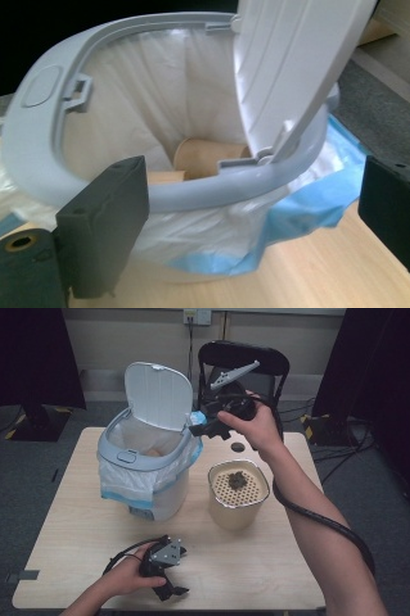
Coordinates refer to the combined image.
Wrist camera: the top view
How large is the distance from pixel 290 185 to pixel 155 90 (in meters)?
0.20

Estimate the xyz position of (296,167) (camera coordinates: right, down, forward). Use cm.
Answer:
(5.0, 0.7, 14.8)

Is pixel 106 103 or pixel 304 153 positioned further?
pixel 106 103

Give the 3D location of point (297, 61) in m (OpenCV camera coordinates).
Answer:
(0.044, -0.044, 0.129)

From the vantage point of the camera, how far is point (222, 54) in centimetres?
26.4

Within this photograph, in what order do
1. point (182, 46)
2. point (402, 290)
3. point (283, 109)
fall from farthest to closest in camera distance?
point (402, 290) → point (182, 46) → point (283, 109)

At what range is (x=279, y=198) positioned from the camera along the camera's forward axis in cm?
14.4

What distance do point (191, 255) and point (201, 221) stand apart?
0.04 meters

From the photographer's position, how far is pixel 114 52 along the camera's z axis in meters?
0.26

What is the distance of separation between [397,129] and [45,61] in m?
1.54

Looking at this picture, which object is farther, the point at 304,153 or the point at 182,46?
the point at 182,46

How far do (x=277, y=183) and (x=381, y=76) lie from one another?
177.6 centimetres

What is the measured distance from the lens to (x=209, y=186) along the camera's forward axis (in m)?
0.14

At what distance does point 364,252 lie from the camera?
1.159 ft

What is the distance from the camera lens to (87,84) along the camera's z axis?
0.674ft

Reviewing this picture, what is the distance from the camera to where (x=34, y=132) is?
0.566 ft

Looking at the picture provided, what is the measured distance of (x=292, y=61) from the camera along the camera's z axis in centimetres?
13.5
